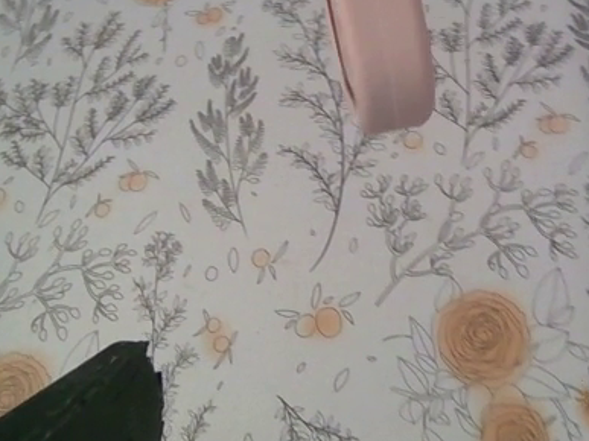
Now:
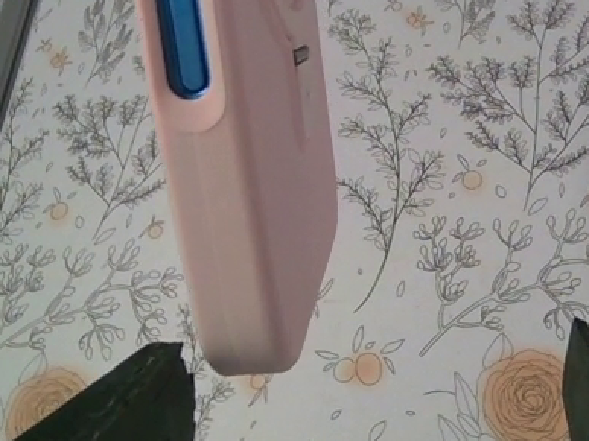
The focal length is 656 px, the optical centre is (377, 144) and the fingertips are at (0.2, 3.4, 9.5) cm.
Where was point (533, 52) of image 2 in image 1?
[460, 18]
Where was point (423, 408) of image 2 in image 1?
[383, 353]
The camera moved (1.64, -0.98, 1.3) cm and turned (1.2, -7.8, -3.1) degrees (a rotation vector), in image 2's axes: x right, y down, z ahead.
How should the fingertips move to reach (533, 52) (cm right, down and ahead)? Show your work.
Same point in image 1: (460, 18)
Lens distortion: small
Without the rotation = (460, 18) rotated by (-1.2, 7.8, 3.1) degrees = (559, 36)
Parallax in x = 559 - 533 = 26 px
Pixels from centre = 559 - 377 = 182 px
Depth = (focal length * move right - pixels from centre * move ahead) / parallax = (656 * 1.64 - 182 * 1.3) / 26 = (1075.84 - 236.6) / 26 = 839.24 / 26 = 32.3 cm
Right of the camera = (x - centre x) * depth / focal length = (533 - 377) * 32.3 / 656 = 7.7 cm
Down from the camera = (y - centre y) * depth / focal length = (52 - 144) * 32.3 / 656 = -4.5 cm
Offset = (right, down, depth) - fingertips = (7.7, -4.5, 32.3) - (0.2, 3.4, 9.5) = (7.5, -7.9, 22.8) cm
Would closing now pinch that exact spot? no
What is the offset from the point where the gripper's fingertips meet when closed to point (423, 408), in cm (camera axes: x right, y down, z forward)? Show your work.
Same point in image 1: (383, 353)
Lens distortion: small
Without the rotation = (383, 353) rotated by (-1.2, 7.8, 3.1) degrees = (461, 373)
Parallax in x = 461 - 423 = 38 px
Pixels from centre = 461 - 377 = 84 px
Depth = (focal length * move right - pixels from centre * move ahead) / parallax = (656 * 1.64 - 84 * 1.3) / 38 = (1075.84 - 109.2) / 38 = 966.64 / 38 = 25.4 cm
Right of the camera = (x - centre x) * depth / focal length = (423 - 377) * 25.4 / 656 = 1.8 cm
Down from the camera = (y - centre y) * depth / focal length = (408 - 144) * 25.4 / 656 = 10.2 cm
Offset = (right, down, depth) - fingertips = (1.8, 10.2, 25.4) - (0.2, 3.4, 9.5) = (1.6, 6.8, 15.9) cm
Would closing now pinch that exact spot? no
